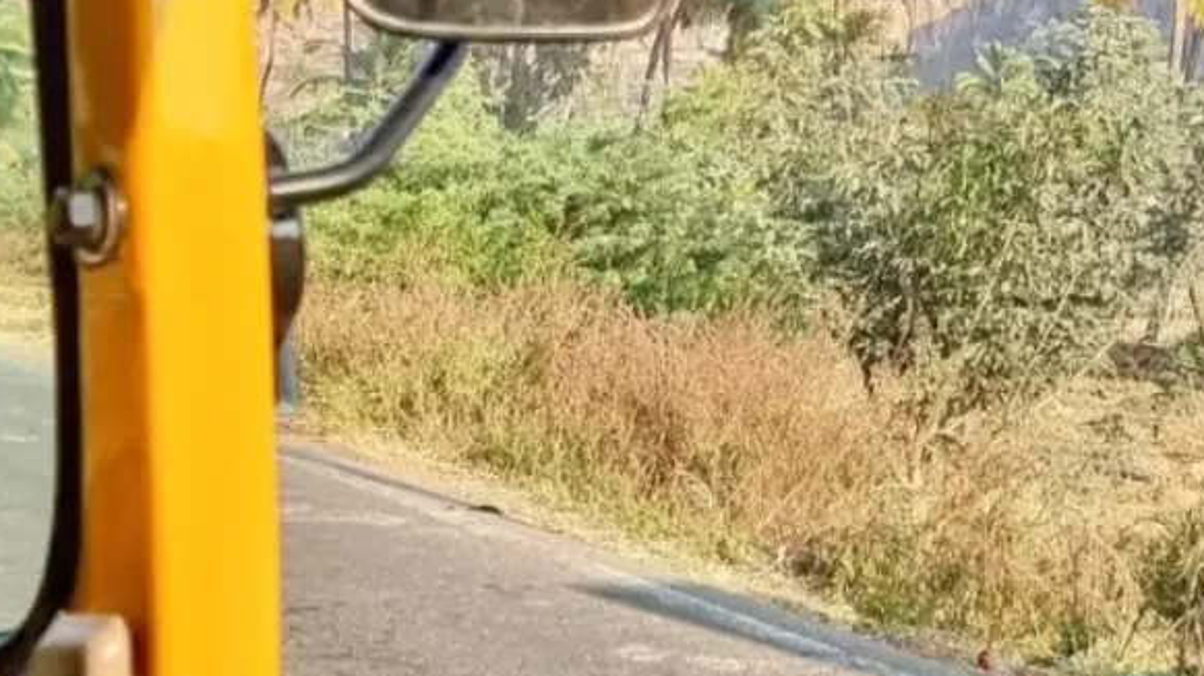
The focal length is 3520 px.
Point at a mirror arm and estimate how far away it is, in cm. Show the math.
Pixel: (375, 135)
Endpoints: (274, 209), (466, 52)
Size in the image = sqrt((466 - 274)^2 + (209 - 52)^2) = 248 px
Real size: about 8.7 cm
Depth = focal length * real size / size in the image = 3520 * 8.7 / 248 = 123.5 cm
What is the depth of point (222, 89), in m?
1.239
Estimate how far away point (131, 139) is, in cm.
123.7
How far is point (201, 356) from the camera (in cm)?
123.4
